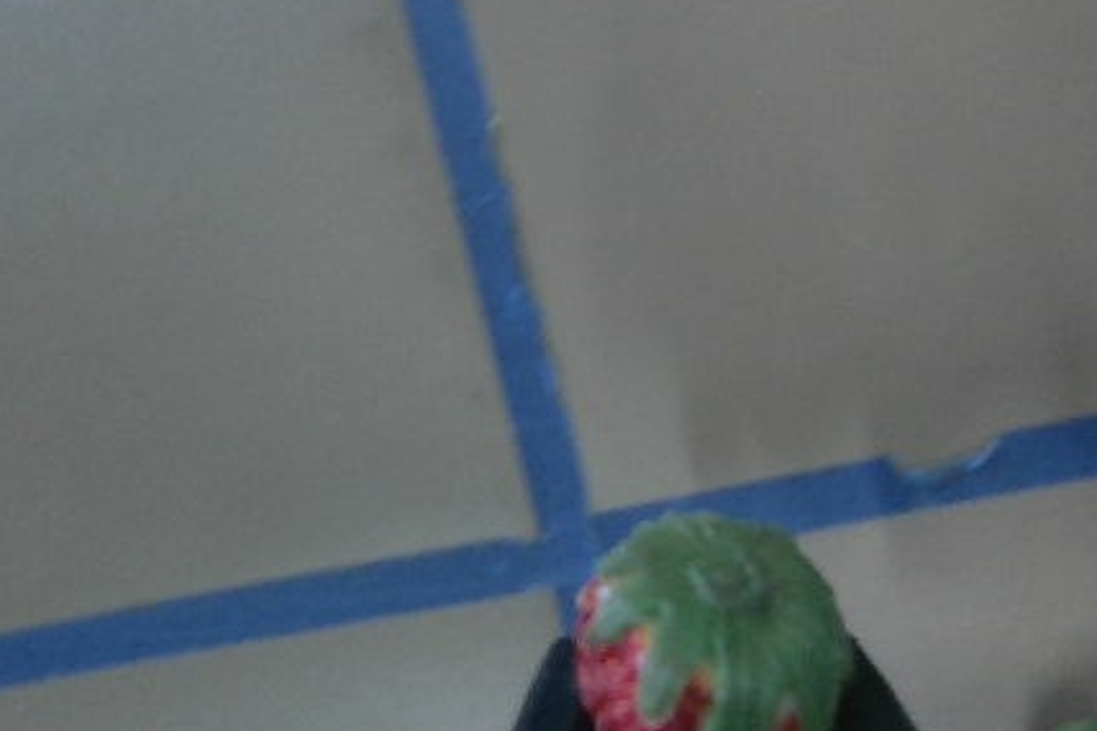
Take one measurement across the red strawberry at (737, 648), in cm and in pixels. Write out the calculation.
Physical span ~ 3.0 cm
Edge pixels: (584, 708), (838, 610)
Span in pixels = sqrt((838 - 584)**2 + (708 - 610)**2) = 272 px
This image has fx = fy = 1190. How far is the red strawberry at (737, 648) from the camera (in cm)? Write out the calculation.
Distance from the camera = focal length * physical span / span in pixels = 1190 * 3.0 / 272 = 13.1 cm
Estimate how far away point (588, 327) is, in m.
0.19
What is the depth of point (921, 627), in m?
0.19
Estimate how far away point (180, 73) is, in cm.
19.9
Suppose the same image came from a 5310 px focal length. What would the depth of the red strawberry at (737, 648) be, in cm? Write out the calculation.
Distance from the camera = focal length * physical span / span in pixels = 5310 * 3.0 / 272 = 58.6 cm
